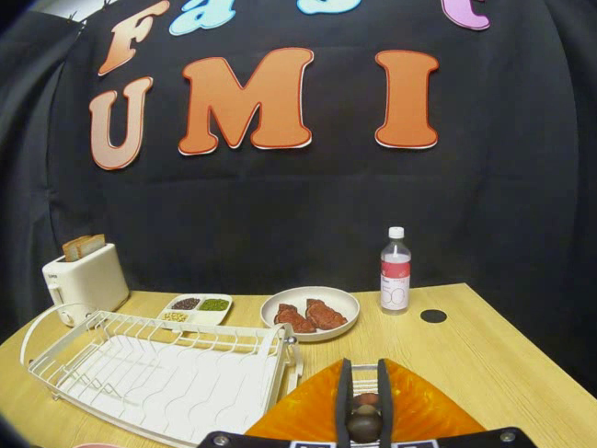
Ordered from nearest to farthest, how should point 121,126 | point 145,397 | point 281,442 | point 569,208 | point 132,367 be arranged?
point 281,442 → point 145,397 → point 132,367 → point 569,208 → point 121,126

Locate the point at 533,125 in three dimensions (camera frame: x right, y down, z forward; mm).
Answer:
(584, -312, 565)

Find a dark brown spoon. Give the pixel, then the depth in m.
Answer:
(364, 423), 0.082 m

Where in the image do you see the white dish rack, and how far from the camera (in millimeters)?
[170,373], 381 millimeters

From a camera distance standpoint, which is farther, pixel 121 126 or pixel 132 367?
pixel 121 126

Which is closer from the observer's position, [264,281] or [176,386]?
[176,386]

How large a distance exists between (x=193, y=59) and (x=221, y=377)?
839 millimetres

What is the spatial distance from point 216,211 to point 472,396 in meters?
0.702

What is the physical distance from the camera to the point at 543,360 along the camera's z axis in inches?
11.69

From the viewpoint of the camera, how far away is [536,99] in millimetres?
541

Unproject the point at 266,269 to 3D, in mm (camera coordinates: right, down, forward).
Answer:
(-86, 134, 769)

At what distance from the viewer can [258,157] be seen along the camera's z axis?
2.339 feet

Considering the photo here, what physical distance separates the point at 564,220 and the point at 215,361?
887 mm

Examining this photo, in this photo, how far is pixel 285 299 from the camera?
0.632 metres

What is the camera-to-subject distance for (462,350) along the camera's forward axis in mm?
386

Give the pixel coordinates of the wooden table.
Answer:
(529,392)

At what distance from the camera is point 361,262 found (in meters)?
0.736

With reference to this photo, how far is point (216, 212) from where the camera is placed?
754mm

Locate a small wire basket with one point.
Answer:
(364,373)

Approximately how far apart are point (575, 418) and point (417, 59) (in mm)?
878

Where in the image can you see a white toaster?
(85, 277)

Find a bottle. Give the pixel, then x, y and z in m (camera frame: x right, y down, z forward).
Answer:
(394,271), at (0.176, 0.102, 0.532)

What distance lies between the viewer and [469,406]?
257mm
